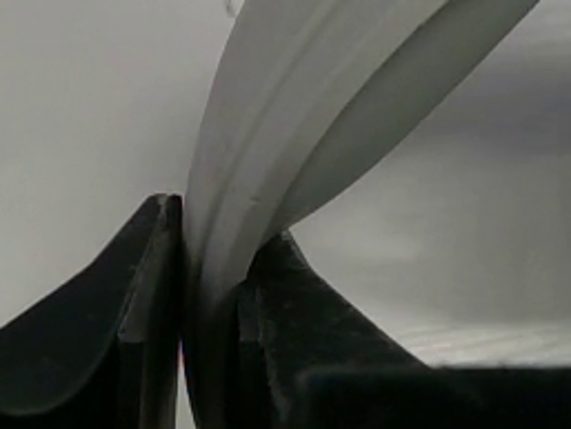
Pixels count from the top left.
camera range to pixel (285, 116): 9.7cm
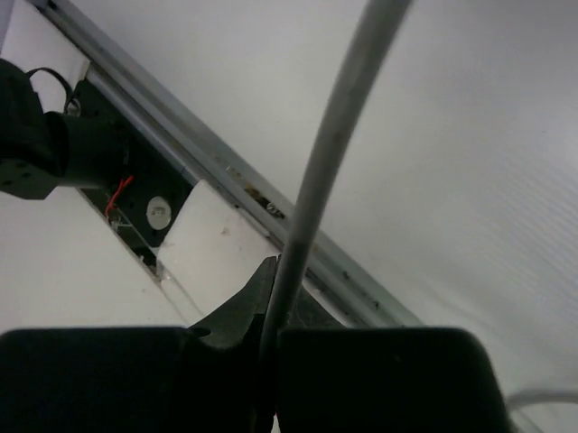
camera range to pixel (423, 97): 20.5cm
